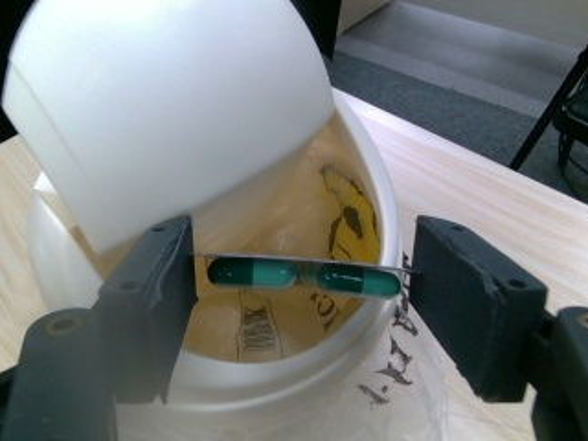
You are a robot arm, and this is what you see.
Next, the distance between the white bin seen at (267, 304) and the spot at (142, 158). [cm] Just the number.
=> 19.5
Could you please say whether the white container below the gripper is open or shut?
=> It is open.
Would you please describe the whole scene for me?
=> A dark two-fingered gripper is holding a small blister-like strip with two green capsules above a white round bin with a curved lid. The bin stands on a light wood-look table and seems to be lined with a clear plastic bag. Behind the table there are a grey carpeted floor and part of a dark chair or stand.
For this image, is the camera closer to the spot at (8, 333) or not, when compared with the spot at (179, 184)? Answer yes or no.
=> no
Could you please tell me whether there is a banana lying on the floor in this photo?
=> No, there isn't.
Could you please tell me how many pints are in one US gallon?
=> Eight pints.
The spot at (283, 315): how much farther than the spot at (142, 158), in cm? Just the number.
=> 17.6
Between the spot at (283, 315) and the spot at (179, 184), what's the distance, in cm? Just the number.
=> 18.7
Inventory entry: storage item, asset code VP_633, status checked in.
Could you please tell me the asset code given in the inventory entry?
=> The asset code is VP_633.
